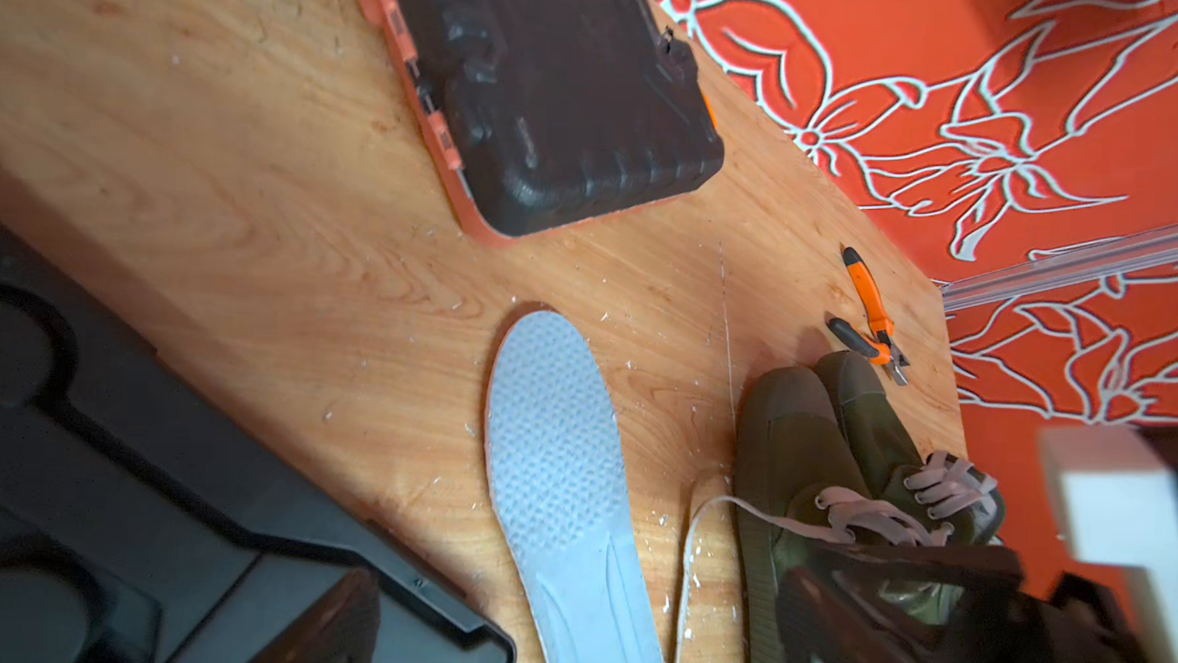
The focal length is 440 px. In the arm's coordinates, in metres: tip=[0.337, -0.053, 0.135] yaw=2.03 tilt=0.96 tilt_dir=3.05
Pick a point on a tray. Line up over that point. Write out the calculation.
Tray: at (143, 504)
Spot straight below the gripper: (408, 540)
Gap right in the picture ≈ -0.085 m
Gap up in the picture ≈ 0.016 m
Picture right, in the arm's axes = (cos(yaw), sin(yaw)) = (cos(2.03), sin(2.03)) = (-0.443, 0.896)
Picture up, in the arm's axes = (-sin(yaw), cos(yaw)) = (-0.896, -0.443)
Move = gap right · picture right + gap up · picture up = -0.085 · (-0.443, 0.896) + 0.016 · (-0.896, -0.443) = (0.023, -0.083) m
Goal = tip + move = (0.337, -0.053) + (0.023, -0.083) = (0.360, -0.136) m
Length of the move = √(0.023² + (-0.083)²) = 0.086 m
Lined up already (within 0.02 m)? 0.086 ≥ 0.02, so no
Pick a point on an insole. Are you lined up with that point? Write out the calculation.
Insole: at (565, 504)
Spot straight below the gripper: (408, 540)
Gap right in the picture ≈ 0.075 m
Gap up in the picture ≈ 0.012 m
Picture right, in the arm's axes = (cos(yaw), sin(yaw)) = (cos(2.03), sin(2.03)) = (-0.443, 0.896)
Picture up, in the arm's axes = (-sin(yaw), cos(yaw)) = (-0.896, -0.443)
Move = gap right · picture right + gap up · picture up = 0.075 · (-0.443, 0.896) + 0.012 · (-0.896, -0.443) = (-0.044, 0.062) m
Goal = tip + move = (0.337, -0.053) + (-0.044, 0.062) = (0.293, 0.009) m
Length of the move = √((-0.044)² + 0.062²) = 0.076 m
Lined up (within 0.02 m)? 0.076 ≥ 0.02, so no
